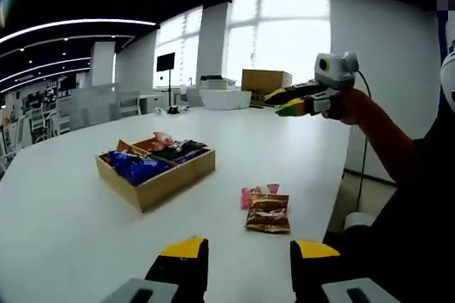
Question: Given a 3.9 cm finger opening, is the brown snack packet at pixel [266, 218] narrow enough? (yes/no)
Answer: No.

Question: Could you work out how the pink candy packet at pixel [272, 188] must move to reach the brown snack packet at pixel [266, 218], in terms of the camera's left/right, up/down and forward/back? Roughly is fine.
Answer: 2 cm to the left, 3 cm down and 6 cm back.

